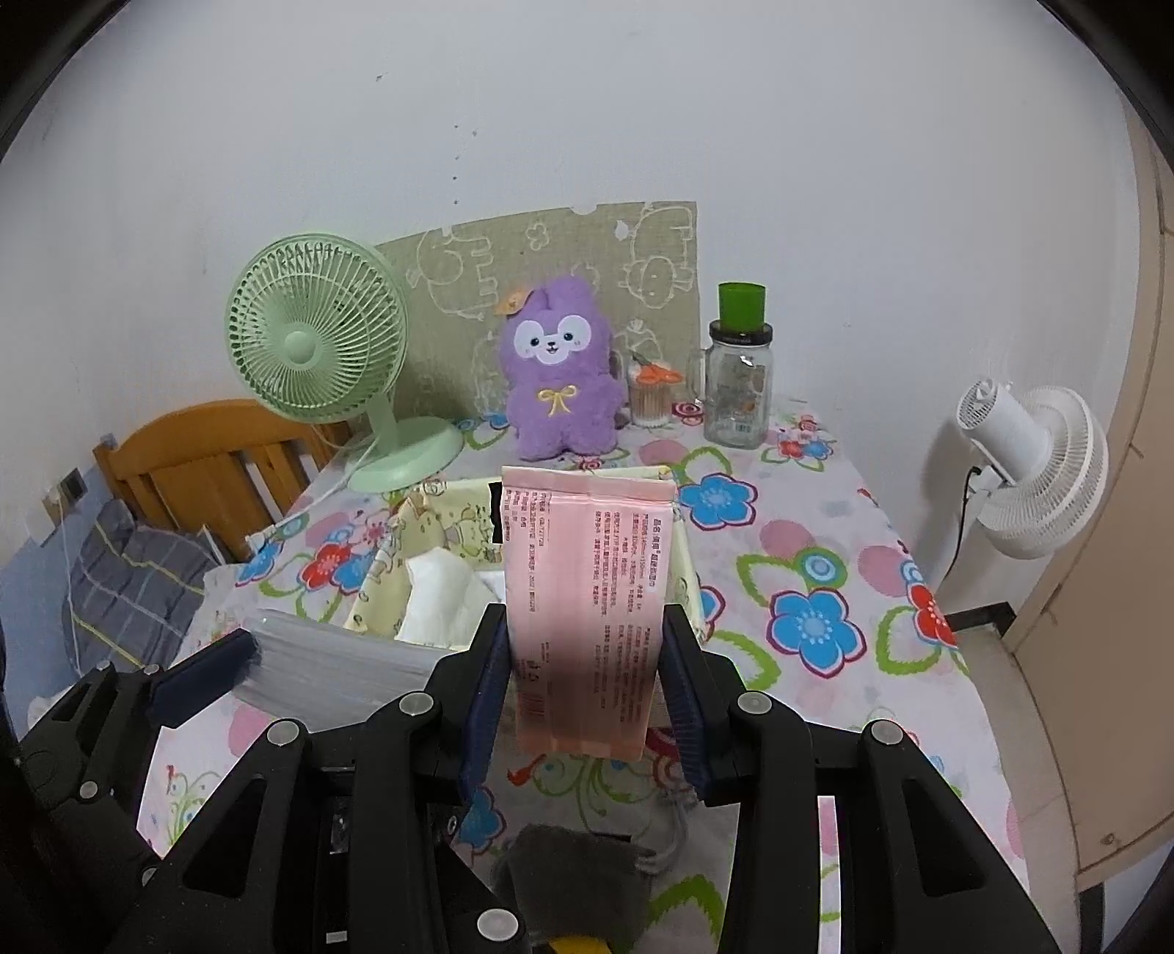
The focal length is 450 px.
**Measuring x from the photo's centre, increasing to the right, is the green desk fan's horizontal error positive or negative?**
negative

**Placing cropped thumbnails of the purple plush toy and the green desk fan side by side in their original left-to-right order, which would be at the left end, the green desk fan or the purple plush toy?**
the green desk fan

